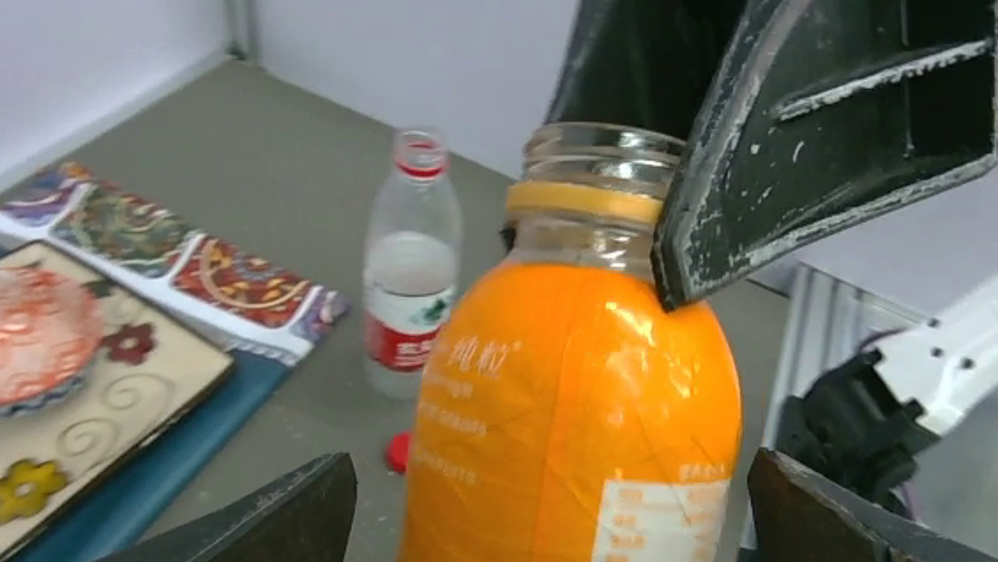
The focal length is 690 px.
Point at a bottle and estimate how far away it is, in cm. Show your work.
Pixel: (412, 260)
Opposite edges: (364, 259), (459, 268)
Size in pixels = sqrt((459 - 364)^2 + (268 - 259)^2) = 95 px
Physical size: about 6.3 cm
Distance from the camera = focal length * physical size / size in pixels = 690 * 6.3 / 95 = 45.8 cm
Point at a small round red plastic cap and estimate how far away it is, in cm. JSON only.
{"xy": [391, 458], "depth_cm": 52.0}
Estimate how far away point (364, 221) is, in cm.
68.0
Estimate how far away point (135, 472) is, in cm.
46.5
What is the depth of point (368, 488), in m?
0.508
